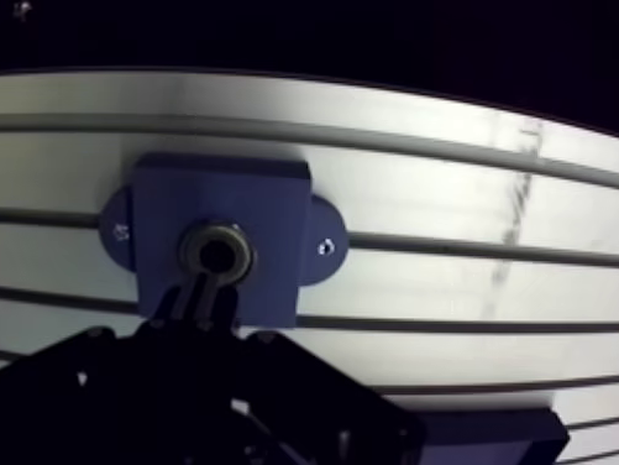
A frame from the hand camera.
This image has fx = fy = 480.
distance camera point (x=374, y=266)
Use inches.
9.4
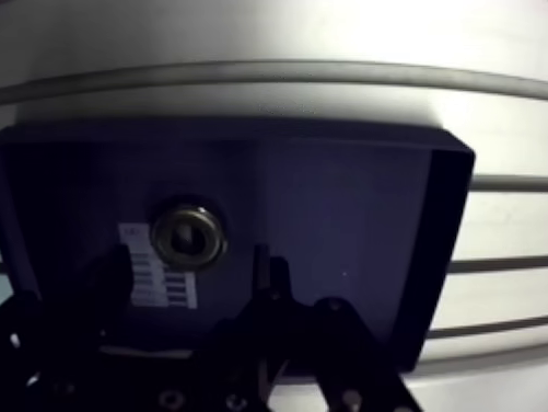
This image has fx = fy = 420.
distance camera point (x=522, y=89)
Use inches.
6.8
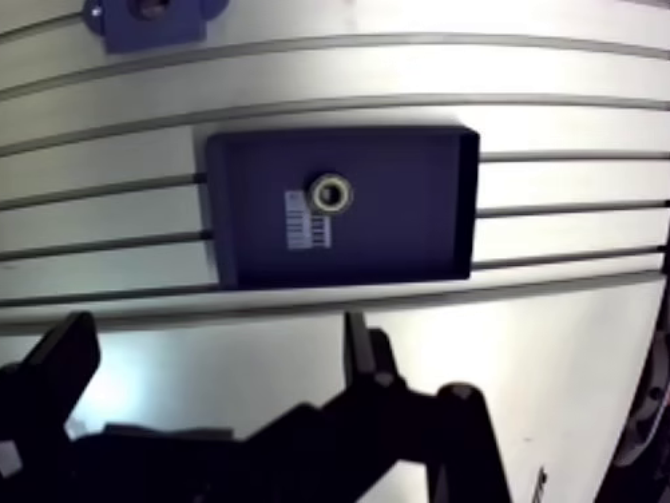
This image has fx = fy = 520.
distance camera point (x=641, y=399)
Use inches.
20.8
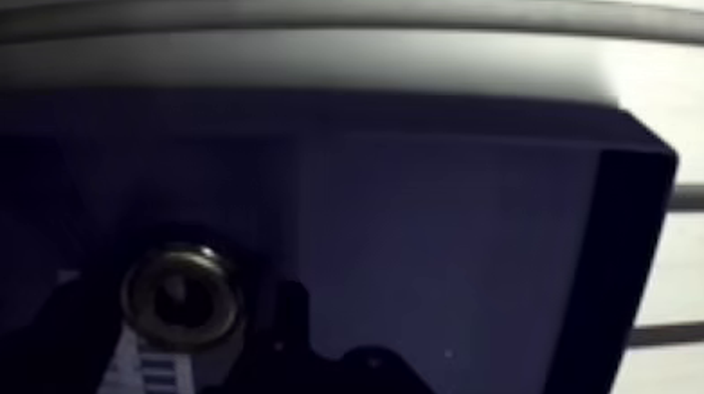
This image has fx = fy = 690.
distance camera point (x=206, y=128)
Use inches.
5.7
